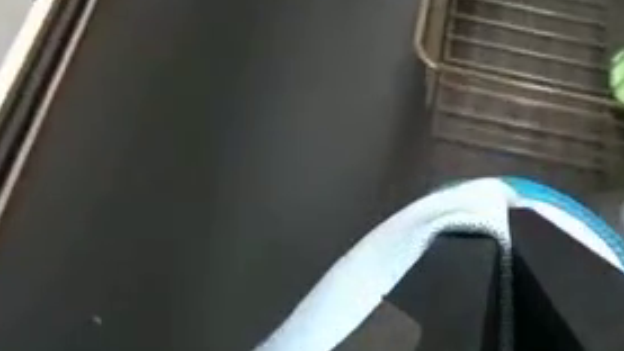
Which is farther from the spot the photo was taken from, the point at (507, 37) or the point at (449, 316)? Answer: The point at (507, 37).
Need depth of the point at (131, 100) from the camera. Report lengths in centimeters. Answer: 62.7 cm.
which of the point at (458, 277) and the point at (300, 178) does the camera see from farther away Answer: The point at (300, 178).
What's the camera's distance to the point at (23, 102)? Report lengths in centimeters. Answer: 60.9 cm.
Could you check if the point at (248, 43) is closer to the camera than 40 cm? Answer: No.
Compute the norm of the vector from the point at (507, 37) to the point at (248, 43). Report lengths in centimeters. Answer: 24.3 cm.
